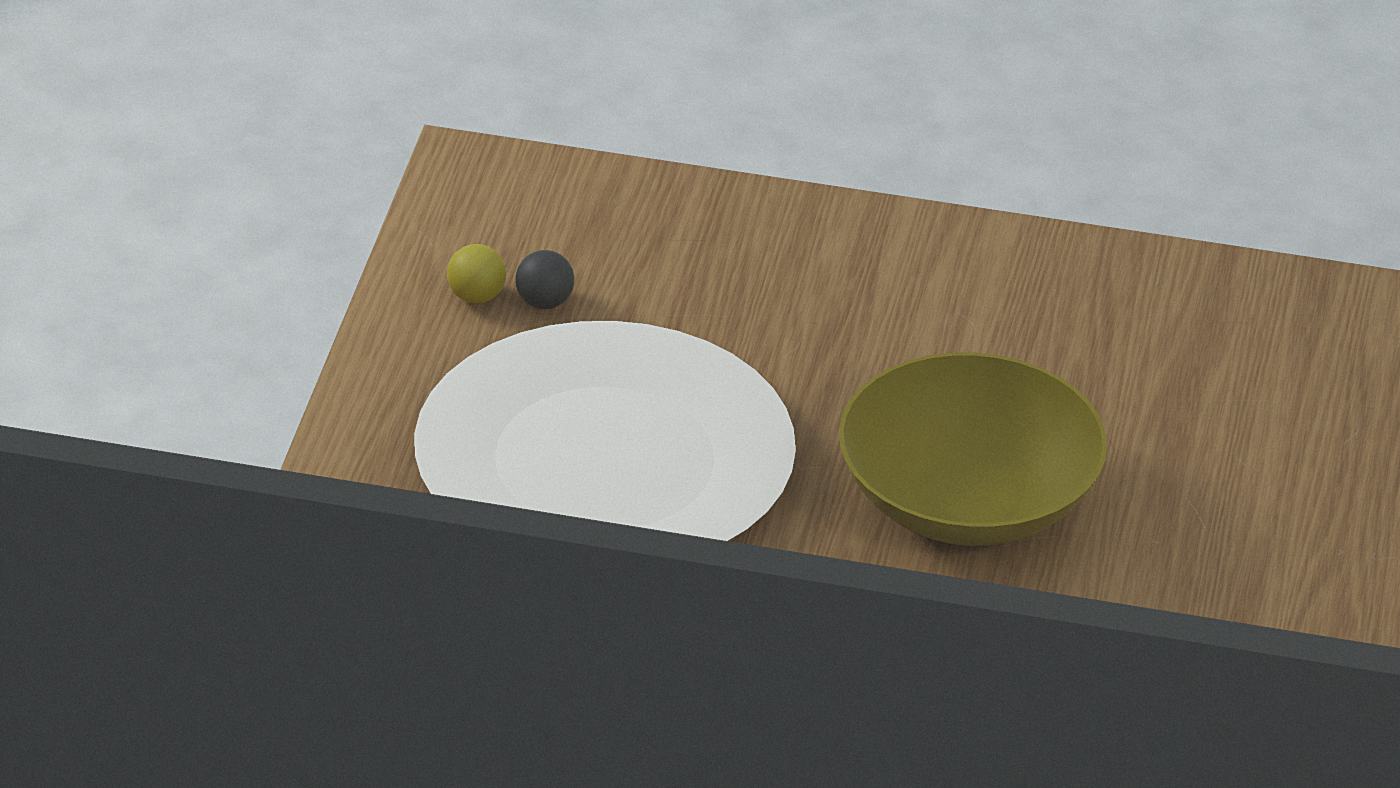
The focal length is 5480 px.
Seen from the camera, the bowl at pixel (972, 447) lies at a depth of 3.58 m.
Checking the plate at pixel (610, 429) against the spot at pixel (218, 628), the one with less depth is the spot at pixel (218, 628).
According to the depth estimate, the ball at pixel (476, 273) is 3.67 m from the camera.
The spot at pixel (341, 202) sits 4.79 m from the camera.
